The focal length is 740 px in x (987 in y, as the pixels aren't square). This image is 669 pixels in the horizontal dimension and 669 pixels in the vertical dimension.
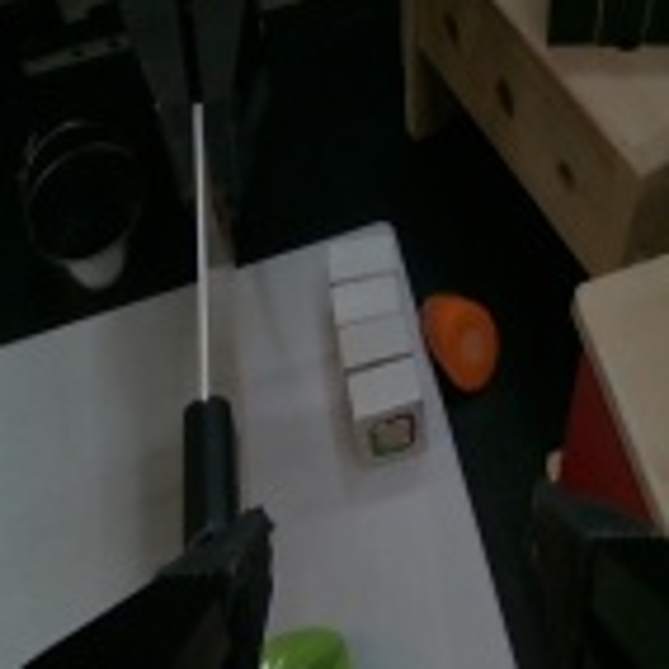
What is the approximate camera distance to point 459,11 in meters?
0.41

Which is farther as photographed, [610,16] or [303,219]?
[303,219]

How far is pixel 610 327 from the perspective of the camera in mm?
282

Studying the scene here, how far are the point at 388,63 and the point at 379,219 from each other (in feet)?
0.42

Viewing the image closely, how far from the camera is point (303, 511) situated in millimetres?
394

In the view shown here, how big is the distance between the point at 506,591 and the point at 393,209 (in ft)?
0.69

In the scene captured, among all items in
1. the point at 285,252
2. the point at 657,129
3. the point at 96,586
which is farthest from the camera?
the point at 285,252

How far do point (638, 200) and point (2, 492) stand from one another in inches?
13.97

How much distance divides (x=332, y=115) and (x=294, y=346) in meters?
0.16

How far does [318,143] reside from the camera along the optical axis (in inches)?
21.03

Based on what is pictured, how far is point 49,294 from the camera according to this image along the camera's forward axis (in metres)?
0.50

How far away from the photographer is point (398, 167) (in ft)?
1.68

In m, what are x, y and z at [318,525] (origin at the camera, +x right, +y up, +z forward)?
(-0.009, -0.076, 0.389)

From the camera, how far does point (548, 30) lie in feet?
1.12

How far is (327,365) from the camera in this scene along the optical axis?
0.44 m

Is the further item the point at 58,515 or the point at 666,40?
the point at 58,515

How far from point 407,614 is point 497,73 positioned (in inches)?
8.32

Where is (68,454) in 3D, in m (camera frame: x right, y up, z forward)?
(-0.155, -0.053, 0.434)

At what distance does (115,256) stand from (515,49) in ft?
0.86

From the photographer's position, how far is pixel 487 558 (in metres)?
0.37

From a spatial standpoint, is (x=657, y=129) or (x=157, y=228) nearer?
(x=657, y=129)

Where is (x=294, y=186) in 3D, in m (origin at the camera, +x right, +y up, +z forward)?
(-0.027, 0.074, 0.516)

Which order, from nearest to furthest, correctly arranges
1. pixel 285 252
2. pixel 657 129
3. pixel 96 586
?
pixel 657 129
pixel 96 586
pixel 285 252
